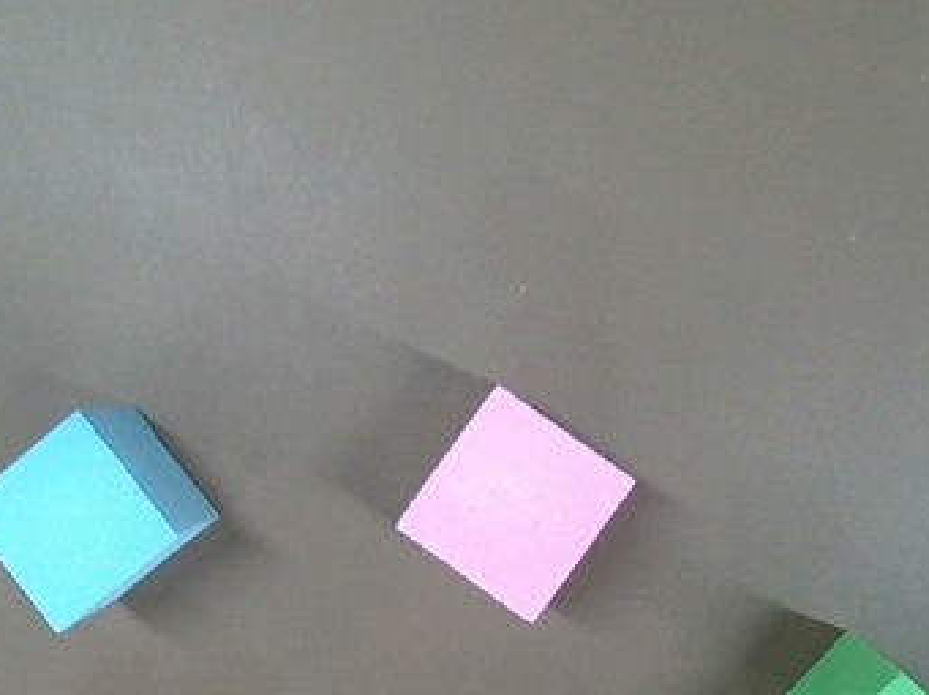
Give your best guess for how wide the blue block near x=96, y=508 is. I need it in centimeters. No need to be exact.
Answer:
7
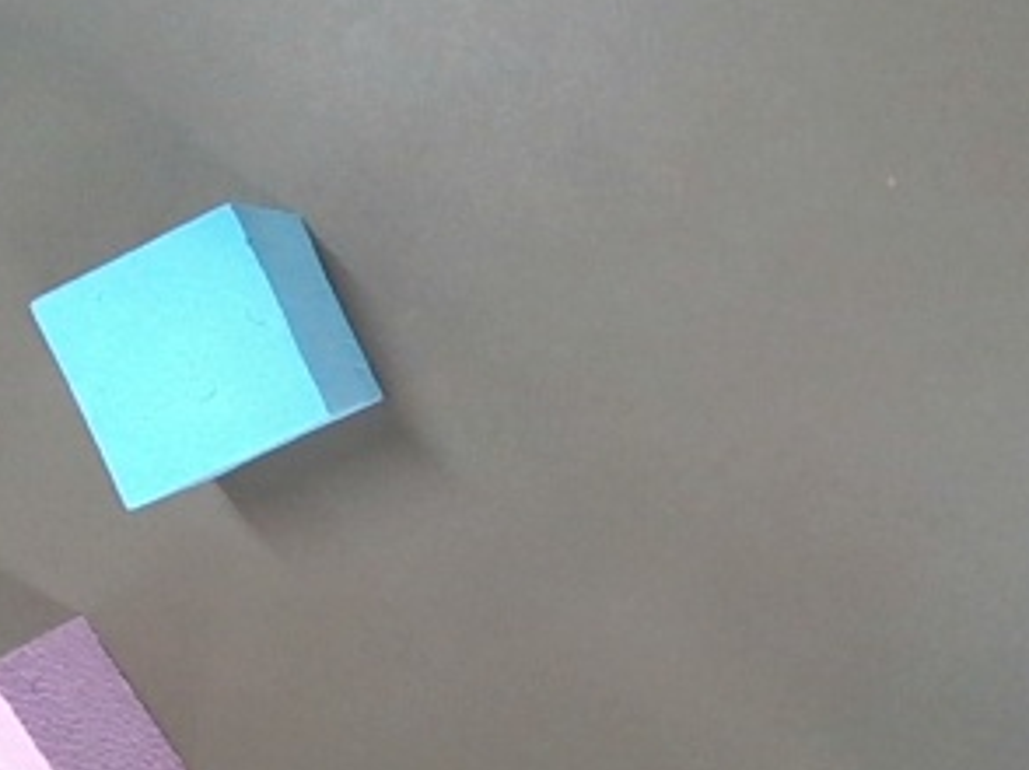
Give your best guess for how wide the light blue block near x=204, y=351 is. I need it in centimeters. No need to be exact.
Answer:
7
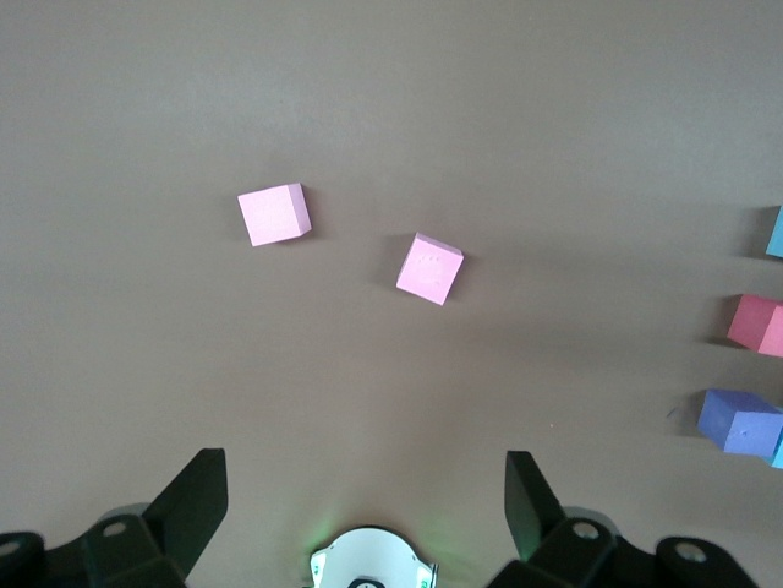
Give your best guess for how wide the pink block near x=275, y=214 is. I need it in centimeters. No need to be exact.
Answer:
7
